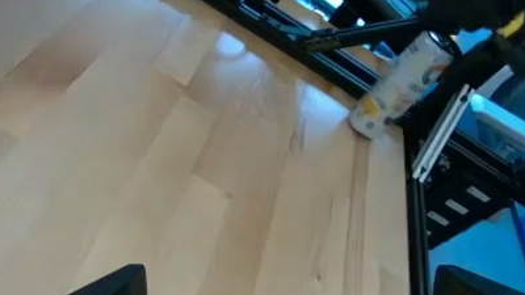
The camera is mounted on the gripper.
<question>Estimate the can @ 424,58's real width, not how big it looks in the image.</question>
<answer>2.1 in</answer>
